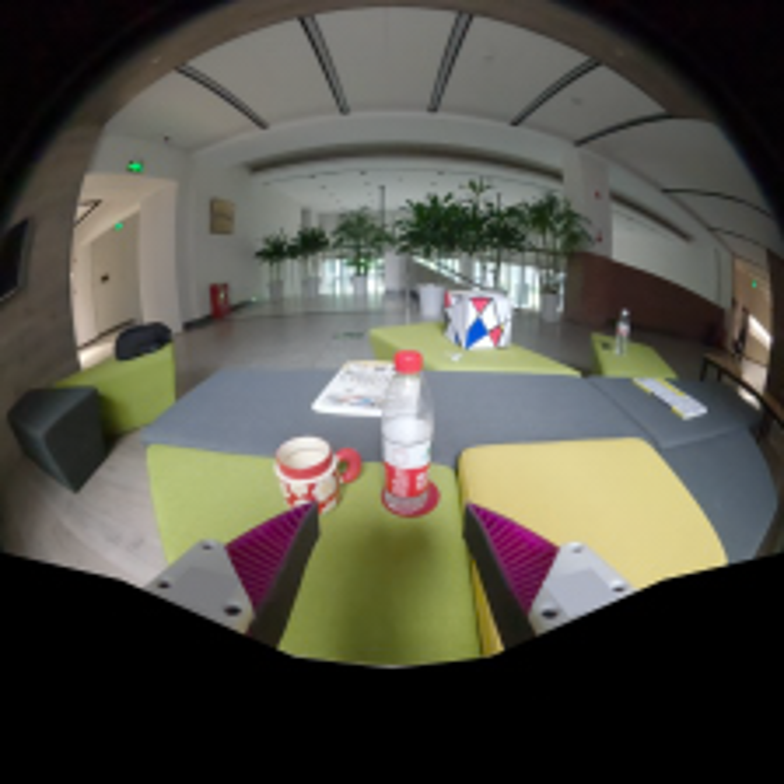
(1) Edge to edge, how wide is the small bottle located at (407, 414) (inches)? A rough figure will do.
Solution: Just about 2in.
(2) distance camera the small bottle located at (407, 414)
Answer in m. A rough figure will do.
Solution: Close to 0.35m.
